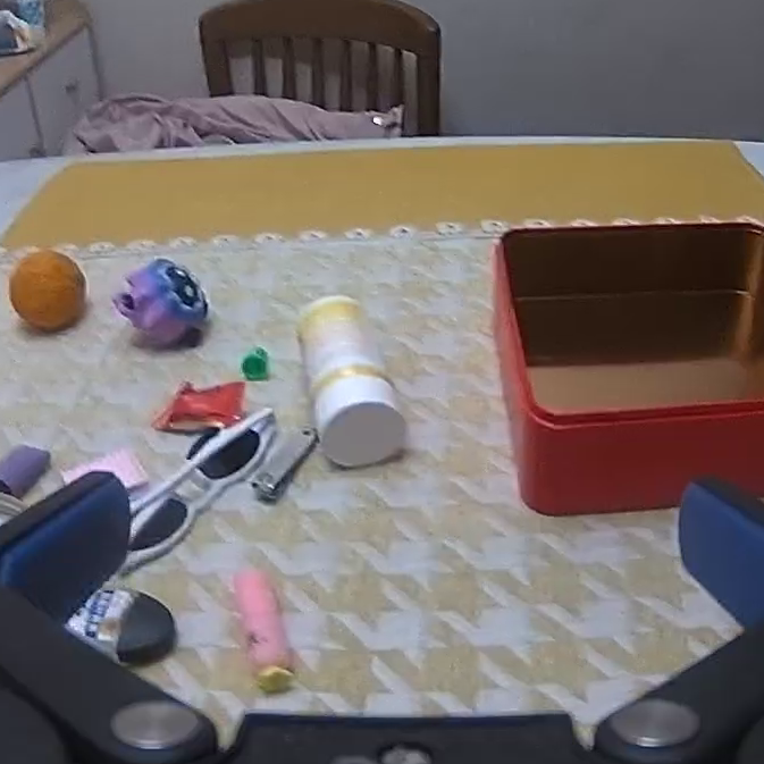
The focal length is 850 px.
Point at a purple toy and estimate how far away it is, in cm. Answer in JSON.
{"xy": [158, 301], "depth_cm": 52.2}
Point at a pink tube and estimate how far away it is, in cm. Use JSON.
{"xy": [259, 609], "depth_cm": 34.8}
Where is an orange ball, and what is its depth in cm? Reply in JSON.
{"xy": [44, 285], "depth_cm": 54.6}
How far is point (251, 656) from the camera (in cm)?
32.7
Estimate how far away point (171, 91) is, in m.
1.479
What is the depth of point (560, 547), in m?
0.389
